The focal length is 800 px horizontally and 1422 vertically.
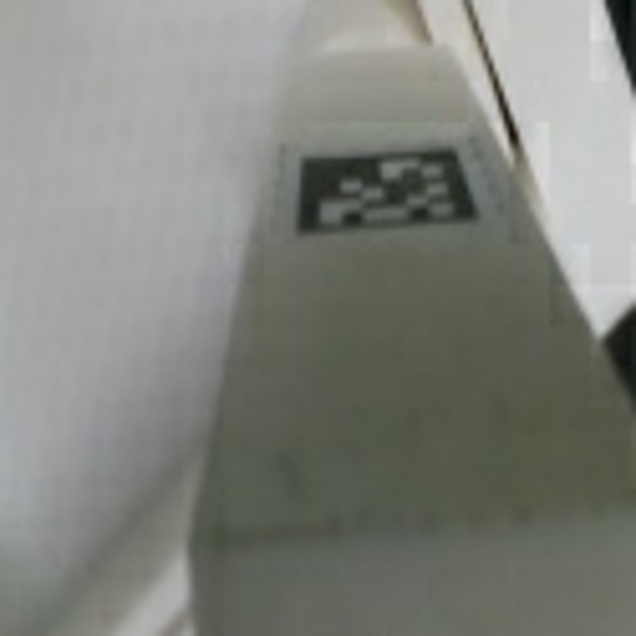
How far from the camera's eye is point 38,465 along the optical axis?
0.697 ft

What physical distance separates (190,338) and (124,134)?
3.2cm

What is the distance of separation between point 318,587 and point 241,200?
140 millimetres

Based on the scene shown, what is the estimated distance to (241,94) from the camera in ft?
0.61

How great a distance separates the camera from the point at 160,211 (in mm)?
194

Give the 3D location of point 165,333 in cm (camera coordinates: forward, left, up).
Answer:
(20.2, 3.8, -0.2)

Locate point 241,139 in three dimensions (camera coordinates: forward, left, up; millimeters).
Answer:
(189, 18, 23)

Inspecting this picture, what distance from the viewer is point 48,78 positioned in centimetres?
18.7

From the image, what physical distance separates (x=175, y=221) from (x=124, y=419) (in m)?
0.04

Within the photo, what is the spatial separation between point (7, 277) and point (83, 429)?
0.093ft

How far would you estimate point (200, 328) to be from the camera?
20.2 cm

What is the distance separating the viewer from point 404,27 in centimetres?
16.2

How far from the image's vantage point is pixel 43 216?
195 mm

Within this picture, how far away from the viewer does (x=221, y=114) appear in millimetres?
188

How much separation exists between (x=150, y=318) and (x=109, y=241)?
0.047ft

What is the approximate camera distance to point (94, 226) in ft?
0.64

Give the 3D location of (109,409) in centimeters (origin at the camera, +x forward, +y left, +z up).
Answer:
(20.8, 5.3, -1.3)

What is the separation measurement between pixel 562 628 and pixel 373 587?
0.01 m
